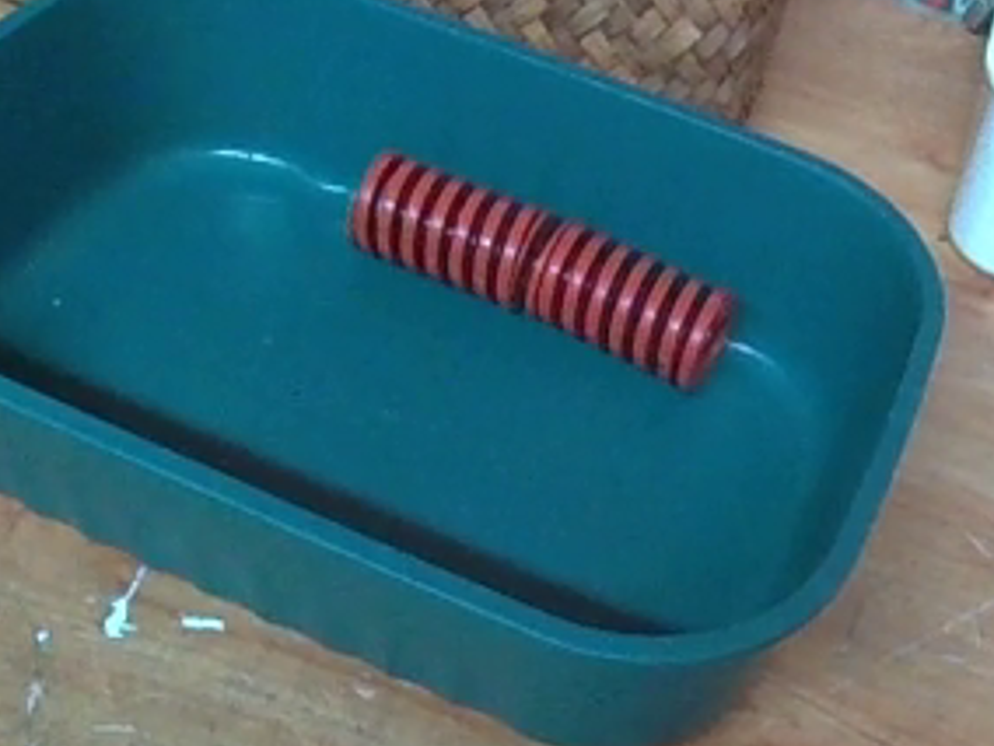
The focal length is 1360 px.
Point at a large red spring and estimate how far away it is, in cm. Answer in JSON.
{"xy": [418, 215], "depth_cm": 37.0}
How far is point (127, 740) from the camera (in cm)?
29.0
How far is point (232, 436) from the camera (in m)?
0.343
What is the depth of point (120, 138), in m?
0.385
